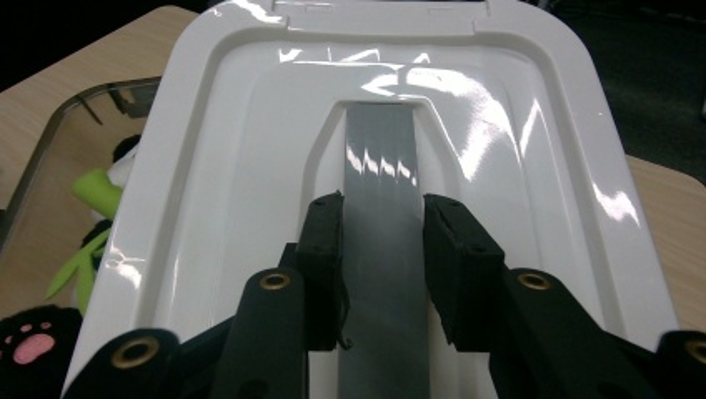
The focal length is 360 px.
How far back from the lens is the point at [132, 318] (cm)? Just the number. 10.1
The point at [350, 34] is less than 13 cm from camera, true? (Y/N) N
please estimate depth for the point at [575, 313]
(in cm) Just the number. 6.0
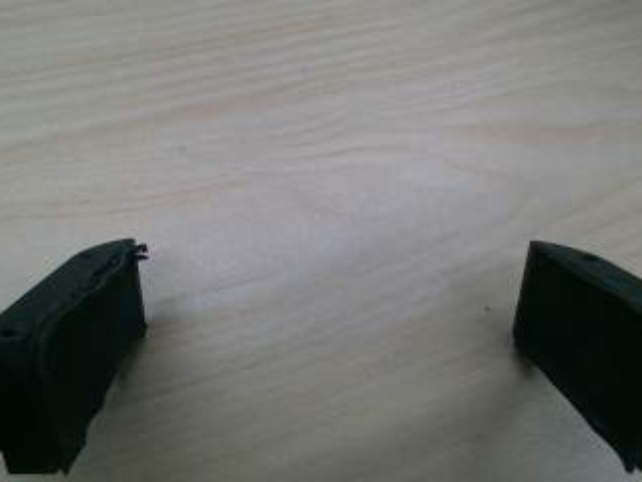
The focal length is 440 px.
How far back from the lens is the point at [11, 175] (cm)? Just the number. 11.5
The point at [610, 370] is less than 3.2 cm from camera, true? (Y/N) N
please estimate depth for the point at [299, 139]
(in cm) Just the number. 12.6
